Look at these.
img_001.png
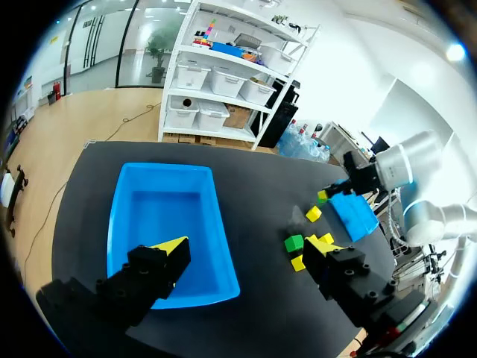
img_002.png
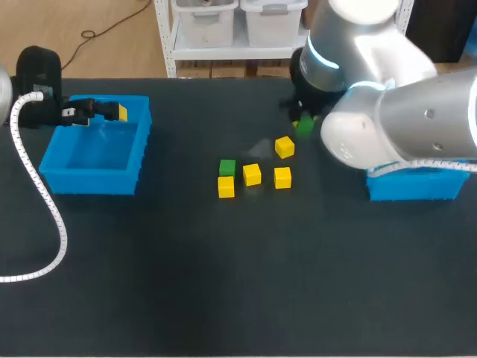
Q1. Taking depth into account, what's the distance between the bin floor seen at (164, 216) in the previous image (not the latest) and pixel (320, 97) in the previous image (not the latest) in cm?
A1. 271

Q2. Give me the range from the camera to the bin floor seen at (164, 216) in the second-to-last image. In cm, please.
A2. 26

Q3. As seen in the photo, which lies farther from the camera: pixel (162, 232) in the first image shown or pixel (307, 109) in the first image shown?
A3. pixel (307, 109) in the first image shown

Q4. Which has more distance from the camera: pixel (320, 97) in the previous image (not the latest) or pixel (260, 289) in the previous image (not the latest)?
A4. pixel (320, 97) in the previous image (not the latest)

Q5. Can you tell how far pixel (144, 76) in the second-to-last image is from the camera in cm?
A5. 179

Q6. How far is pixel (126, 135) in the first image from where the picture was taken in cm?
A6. 120

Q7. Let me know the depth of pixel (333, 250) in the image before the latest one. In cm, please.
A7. 7

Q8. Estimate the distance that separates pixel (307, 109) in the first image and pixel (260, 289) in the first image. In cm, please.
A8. 260

